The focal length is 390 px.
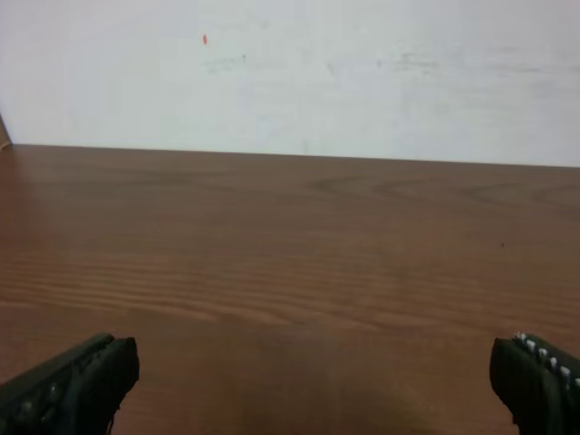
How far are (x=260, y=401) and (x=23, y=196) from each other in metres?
0.442

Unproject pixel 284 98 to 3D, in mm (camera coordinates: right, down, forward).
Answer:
(-7, -177, 586)

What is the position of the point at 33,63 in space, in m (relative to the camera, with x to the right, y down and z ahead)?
(-0.386, -0.233, 0.616)

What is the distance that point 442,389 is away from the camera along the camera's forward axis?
26.8cm

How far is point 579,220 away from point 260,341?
40.8cm

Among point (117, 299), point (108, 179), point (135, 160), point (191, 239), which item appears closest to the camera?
point (117, 299)

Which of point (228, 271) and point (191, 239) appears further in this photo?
point (191, 239)

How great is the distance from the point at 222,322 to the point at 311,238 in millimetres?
142

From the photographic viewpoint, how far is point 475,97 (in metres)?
0.545

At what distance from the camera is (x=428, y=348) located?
0.979ft

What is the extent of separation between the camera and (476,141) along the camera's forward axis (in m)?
0.577

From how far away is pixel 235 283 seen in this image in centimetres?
37.1

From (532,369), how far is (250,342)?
0.251 m

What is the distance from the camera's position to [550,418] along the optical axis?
3.04 inches

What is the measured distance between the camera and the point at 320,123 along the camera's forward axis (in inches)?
23.58

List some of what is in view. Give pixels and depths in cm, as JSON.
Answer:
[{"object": "white wall", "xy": [412, 73], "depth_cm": 54.2}]

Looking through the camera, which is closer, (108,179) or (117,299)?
(117,299)

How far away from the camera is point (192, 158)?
62.3 cm
